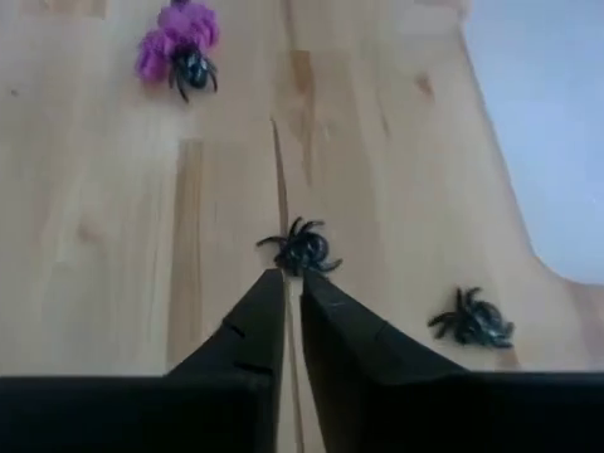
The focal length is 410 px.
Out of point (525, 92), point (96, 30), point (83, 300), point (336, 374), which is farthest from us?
point (525, 92)

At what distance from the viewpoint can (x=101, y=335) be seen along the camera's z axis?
13.5cm

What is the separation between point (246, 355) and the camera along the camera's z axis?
0.06 metres

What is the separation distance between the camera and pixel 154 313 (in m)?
0.14

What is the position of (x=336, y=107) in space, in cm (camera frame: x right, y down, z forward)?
(1.7, -5.9, 20.6)

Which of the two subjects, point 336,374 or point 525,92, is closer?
point 336,374

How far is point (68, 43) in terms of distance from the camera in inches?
7.60

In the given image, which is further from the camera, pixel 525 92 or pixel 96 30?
pixel 525 92

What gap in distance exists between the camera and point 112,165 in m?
0.17

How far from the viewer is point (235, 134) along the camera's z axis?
0.19 meters

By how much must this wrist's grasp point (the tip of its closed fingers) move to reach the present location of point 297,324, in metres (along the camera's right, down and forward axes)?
(-0.001, 0.017, 0.042)

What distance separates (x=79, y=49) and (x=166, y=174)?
3.45 inches

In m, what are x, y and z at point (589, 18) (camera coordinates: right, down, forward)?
(0.186, -0.135, 0.285)

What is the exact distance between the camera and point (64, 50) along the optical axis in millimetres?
190

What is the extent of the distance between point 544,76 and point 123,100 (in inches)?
9.11

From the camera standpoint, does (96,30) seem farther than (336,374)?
Yes

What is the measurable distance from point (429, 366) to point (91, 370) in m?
0.11

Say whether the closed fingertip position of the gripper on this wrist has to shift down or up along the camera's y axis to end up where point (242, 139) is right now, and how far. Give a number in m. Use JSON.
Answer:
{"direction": "up", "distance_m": 0.059}

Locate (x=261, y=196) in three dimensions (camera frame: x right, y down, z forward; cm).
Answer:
(-1.8, -1.3, 17.4)

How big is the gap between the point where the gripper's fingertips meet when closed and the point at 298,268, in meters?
0.05

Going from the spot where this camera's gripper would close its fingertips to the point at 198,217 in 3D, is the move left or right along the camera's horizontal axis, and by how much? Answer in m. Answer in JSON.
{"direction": "left", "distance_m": 0.041}

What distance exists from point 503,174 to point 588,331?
0.250 feet

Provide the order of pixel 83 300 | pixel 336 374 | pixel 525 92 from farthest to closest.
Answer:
pixel 525 92, pixel 83 300, pixel 336 374

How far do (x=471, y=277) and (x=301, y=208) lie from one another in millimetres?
75

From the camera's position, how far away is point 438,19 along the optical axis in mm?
257

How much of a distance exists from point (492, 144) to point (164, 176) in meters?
0.16

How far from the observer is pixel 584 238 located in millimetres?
197
